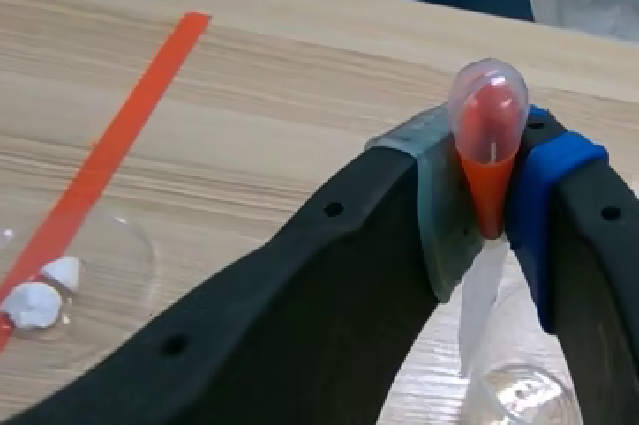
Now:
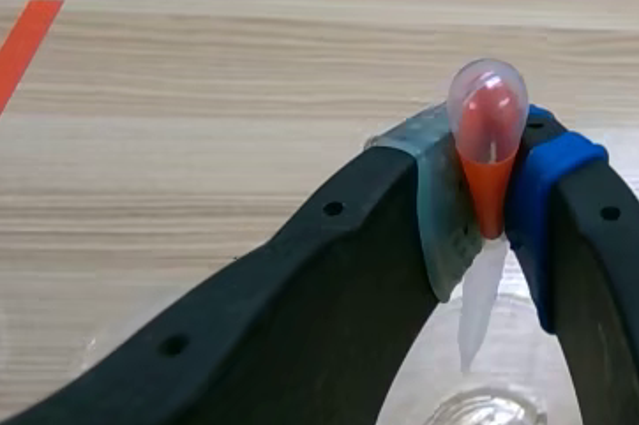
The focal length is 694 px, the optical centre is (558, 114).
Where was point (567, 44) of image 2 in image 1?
[609, 111]
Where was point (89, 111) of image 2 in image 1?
[228, 107]
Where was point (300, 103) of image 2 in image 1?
[395, 125]
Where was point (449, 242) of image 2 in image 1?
on the gripper
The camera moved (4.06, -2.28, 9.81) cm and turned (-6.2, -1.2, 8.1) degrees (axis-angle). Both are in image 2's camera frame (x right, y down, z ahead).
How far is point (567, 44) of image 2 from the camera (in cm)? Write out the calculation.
In image 1: (609, 111)
Lens distortion: small
Without the rotation = (609, 111) rotated by (6.2, 1.2, -8.1) degrees = (618, 27)
Disparity in x = 618 - 567 = 51 px
Pixels from centre = 618 - 558 = 60 px
Depth = (focal length * move right - pixels from centre * move ahead) / disparity = (694 * 4.06 - 60 * 9.81) / 51 = (2817.64 - 588.6) / 51 = 2229.04 / 51 = 43.7 cm
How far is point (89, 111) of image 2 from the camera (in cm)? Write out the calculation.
In image 1: (228, 107)
Lens distortion: too large to triangulate
Depth ~ 37.8 cm
